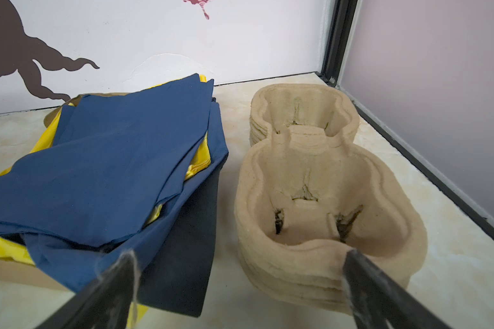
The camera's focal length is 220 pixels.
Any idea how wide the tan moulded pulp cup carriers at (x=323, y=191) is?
Somewhere near 106 millimeters.

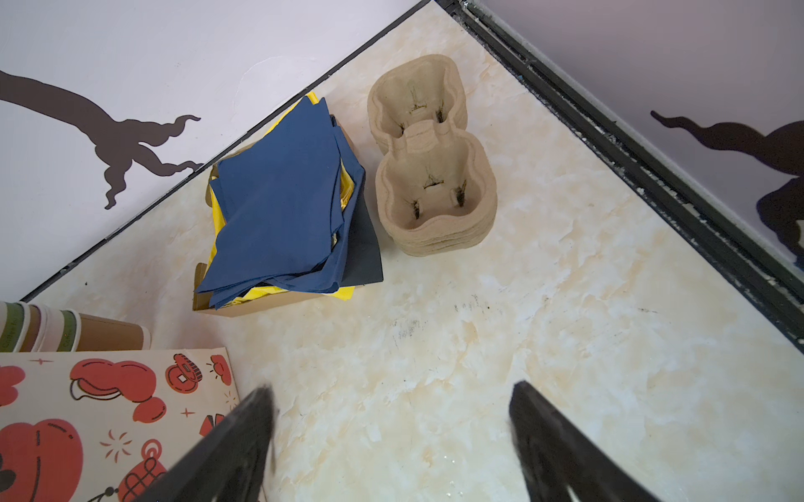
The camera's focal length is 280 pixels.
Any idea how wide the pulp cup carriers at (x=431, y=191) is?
Somewhere near 99 millimeters.

